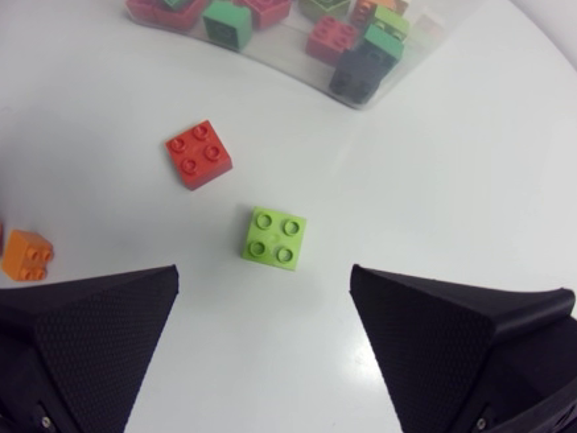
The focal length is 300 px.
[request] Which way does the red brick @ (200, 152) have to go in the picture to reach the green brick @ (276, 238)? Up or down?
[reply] Down
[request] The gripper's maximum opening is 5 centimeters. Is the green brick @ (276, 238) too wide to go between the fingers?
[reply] No
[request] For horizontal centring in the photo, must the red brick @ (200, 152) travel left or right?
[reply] Right
